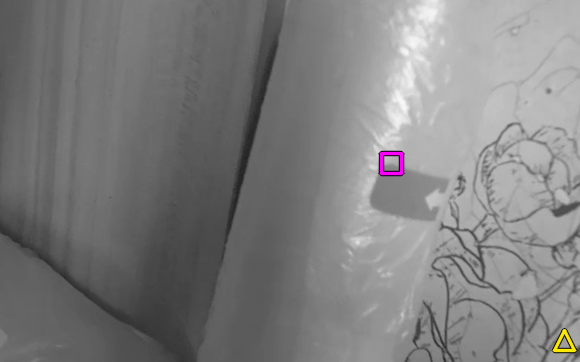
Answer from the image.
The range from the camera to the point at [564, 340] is 11 cm.
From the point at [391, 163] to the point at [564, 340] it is 7 cm.
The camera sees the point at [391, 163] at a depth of 10 cm.
